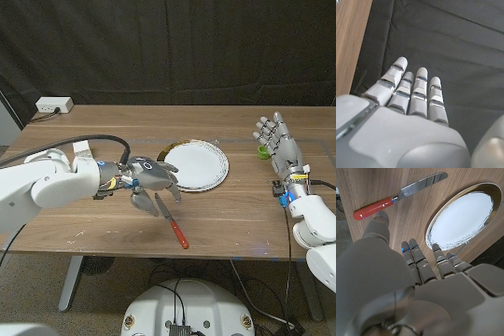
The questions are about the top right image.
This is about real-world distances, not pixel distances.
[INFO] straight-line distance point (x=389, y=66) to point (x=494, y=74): 50.6 centimetres
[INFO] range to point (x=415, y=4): 59.0 centimetres
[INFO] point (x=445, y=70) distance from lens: 63.8 centimetres
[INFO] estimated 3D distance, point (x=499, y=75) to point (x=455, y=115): 29.5 centimetres
